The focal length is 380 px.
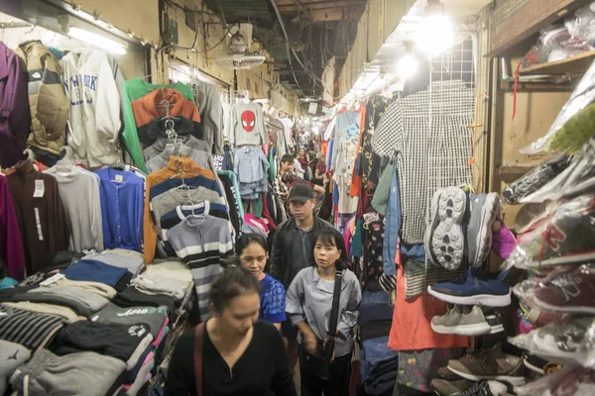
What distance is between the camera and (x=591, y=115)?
3.38 ft

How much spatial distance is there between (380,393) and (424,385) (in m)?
0.34

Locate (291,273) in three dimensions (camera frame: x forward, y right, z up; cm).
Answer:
(312, -5, -62)

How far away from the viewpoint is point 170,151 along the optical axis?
331 centimetres

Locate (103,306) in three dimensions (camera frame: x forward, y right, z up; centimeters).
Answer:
(213, -108, -61)

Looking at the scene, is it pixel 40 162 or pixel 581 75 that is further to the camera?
pixel 40 162

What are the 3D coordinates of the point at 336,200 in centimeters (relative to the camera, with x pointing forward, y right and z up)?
(532, 55, -3)

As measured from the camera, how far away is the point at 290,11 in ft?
21.3

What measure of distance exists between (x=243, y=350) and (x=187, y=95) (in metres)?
2.81

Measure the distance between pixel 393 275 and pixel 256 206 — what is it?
2.92m

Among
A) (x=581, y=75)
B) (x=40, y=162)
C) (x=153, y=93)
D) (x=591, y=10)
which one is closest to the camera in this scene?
(x=591, y=10)

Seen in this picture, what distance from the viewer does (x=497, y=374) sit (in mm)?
2270

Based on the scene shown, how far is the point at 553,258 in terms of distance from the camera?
3.72 ft

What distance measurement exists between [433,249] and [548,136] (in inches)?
48.7

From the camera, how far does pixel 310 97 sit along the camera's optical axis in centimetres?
2292

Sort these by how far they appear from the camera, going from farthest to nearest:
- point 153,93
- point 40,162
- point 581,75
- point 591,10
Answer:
point 153,93
point 40,162
point 581,75
point 591,10

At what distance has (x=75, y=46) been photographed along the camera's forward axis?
3301 millimetres

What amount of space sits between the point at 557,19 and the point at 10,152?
3.21m

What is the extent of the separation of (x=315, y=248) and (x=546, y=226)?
1.54 m

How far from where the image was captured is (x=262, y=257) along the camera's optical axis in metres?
2.55

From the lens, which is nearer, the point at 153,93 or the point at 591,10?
the point at 591,10

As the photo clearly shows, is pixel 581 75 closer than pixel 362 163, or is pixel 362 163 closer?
pixel 581 75

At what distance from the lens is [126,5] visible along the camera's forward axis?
3.85m
